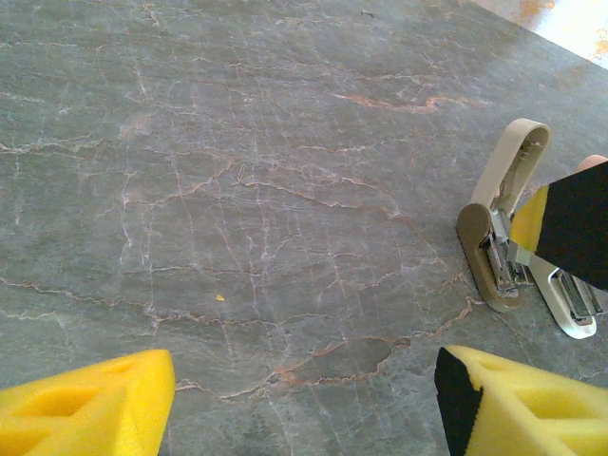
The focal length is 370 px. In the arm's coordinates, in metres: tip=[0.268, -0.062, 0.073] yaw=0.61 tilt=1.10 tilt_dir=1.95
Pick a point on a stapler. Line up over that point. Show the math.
Stapler: pixel (503, 268)
Spot straight below the gripper: (238, 407)
Gap right in the picture ~ 0.147 m
Gap up in the picture ~ 0.080 m
Picture right, in the arm's axes = (cos(yaw), sin(yaw)) = (cos(0.61), sin(0.61)) = (0.820, 0.573)
Picture up, in the arm's axes = (-sin(yaw), cos(yaw)) = (-0.573, 0.820)
Move = gap right * picture right + gap up * picture up = 0.147 * (0.820, 0.573) + 0.080 * (-0.573, 0.820) = (0.075, 0.150) m
New position = tip + move = (0.268, -0.062) + (0.075, 0.150) = (0.343, 0.088) m
Distance to move = sqrt(0.075**2 + 0.150**2) = 0.168 m
Lined up to begin with (within 0.02 m)? 0.168 >= 0.02, so no
